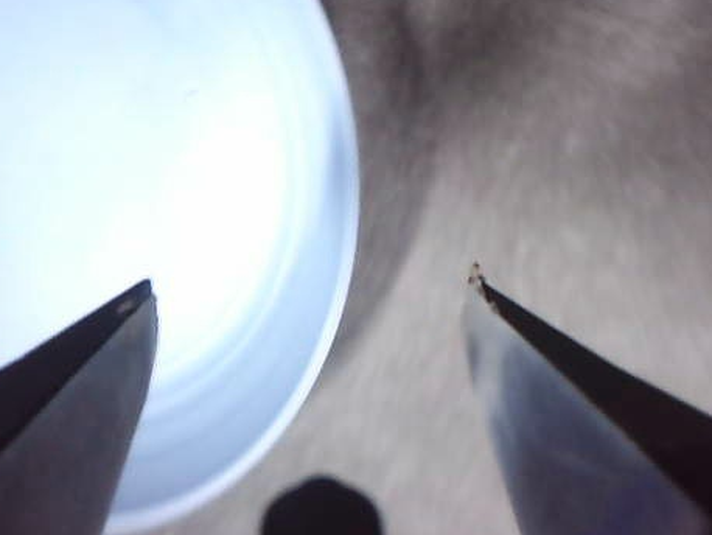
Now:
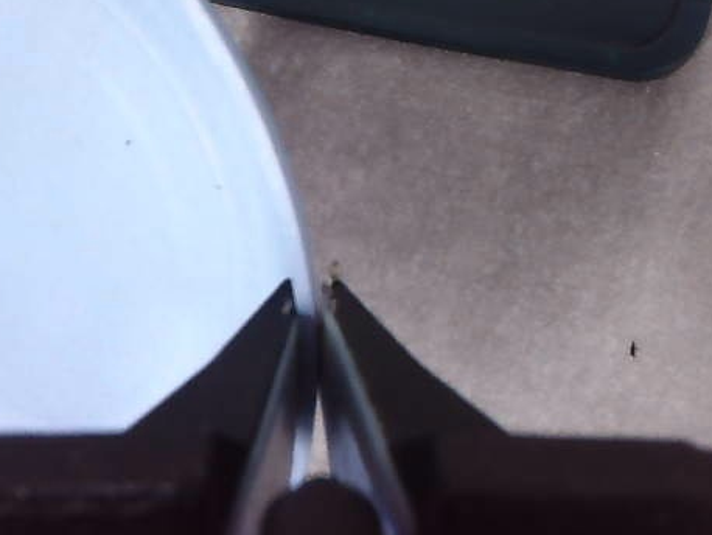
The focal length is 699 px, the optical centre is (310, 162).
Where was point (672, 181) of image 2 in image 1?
out of view
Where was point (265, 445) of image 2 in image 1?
on the gripper
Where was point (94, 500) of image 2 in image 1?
on the gripper
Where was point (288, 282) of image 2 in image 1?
on the gripper
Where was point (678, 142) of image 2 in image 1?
out of view
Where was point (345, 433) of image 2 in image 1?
on the gripper
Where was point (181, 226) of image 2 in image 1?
out of view
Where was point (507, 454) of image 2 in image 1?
on the gripper
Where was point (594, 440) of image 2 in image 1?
on the gripper
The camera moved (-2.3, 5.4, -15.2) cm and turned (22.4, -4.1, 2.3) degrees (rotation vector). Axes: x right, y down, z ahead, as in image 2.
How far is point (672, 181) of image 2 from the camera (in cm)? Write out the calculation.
Same point in image 1: out of view, so can't triangulate
Depth ≈ 28.2 cm
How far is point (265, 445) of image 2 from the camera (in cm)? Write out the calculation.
Same point in image 1: it moves with the camera, so can't triangulate
Depth ≈ 8.6 cm
